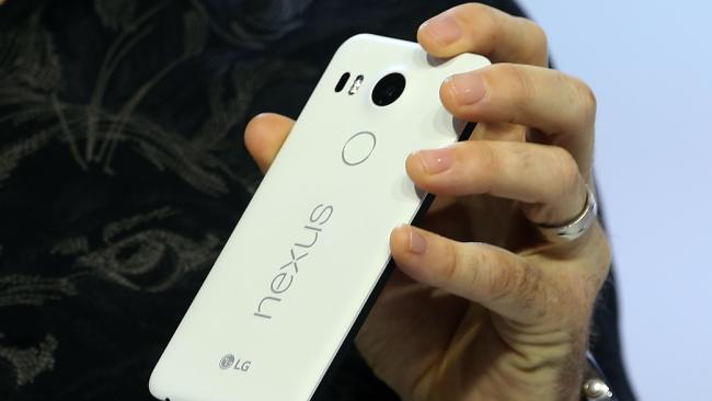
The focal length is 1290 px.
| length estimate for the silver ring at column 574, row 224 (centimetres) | 2 |
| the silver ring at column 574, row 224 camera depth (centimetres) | 44 |
